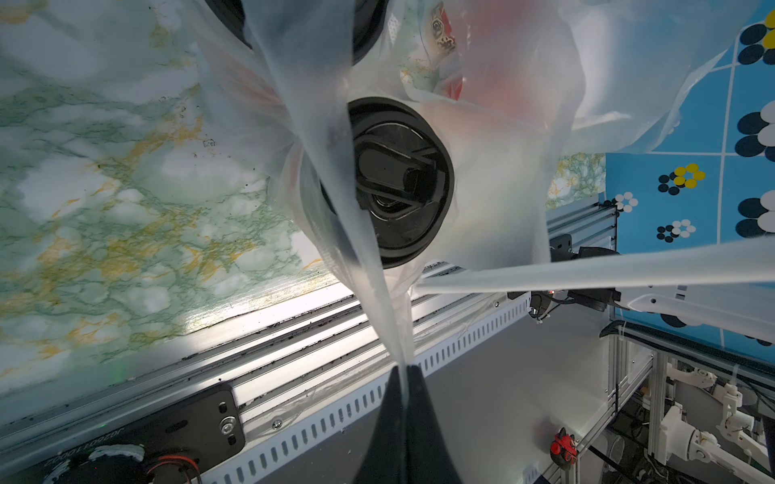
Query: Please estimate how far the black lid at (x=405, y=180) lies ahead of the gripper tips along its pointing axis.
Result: 3.1 in.
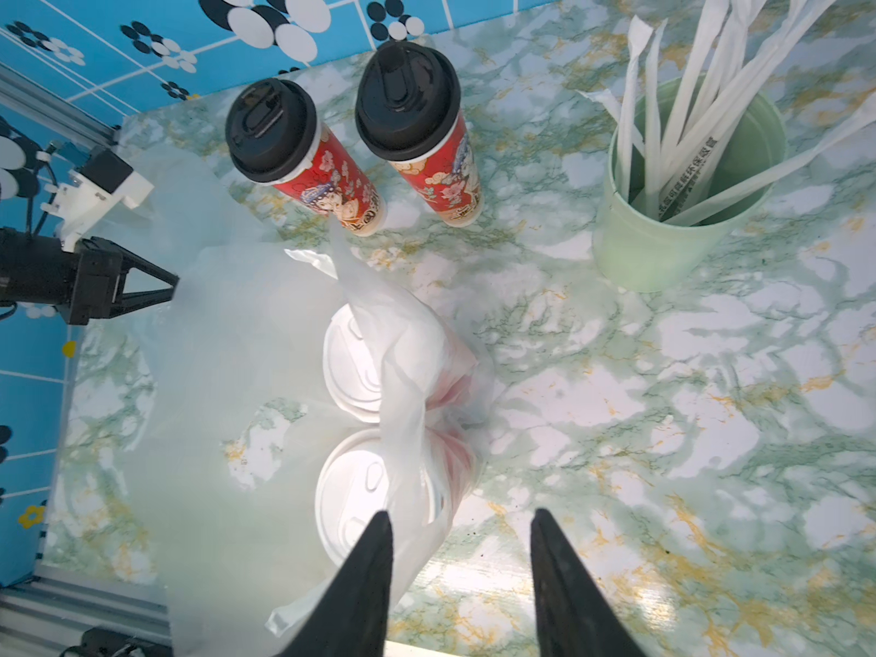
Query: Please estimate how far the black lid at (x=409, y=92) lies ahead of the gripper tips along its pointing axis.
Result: 10.2 in.
